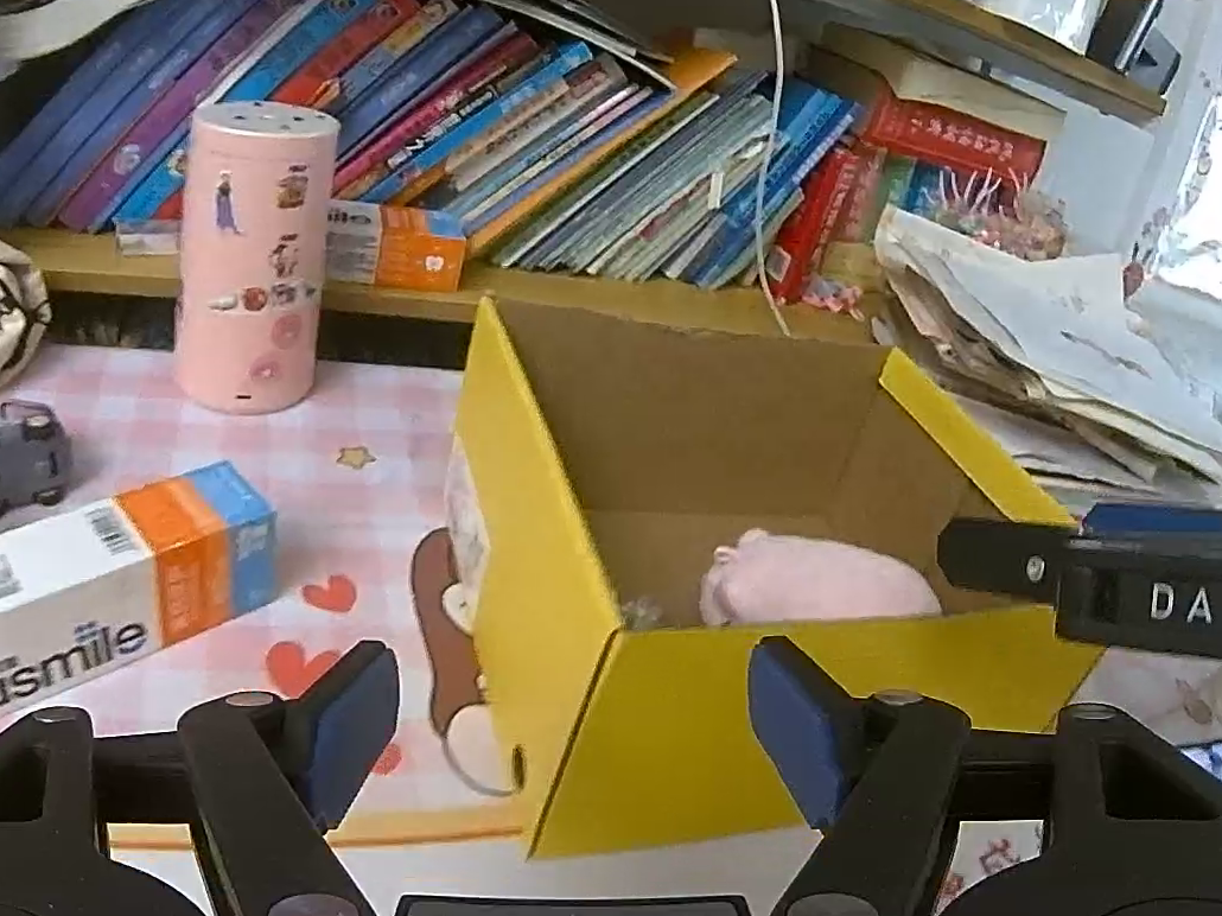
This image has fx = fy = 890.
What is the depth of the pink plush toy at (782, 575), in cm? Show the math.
Actual size: about 9.4 cm
Opposite edges: (702, 579), (915, 569)
Size in the image = sqrt((915 - 702)^2 + (579 - 569)^2) = 213 px
Depth = focal length * actual size / size in the image = 890 * 9.4 / 213 = 39.3 cm
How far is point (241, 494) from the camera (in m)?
0.341
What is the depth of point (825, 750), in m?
0.104
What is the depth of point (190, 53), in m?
0.505
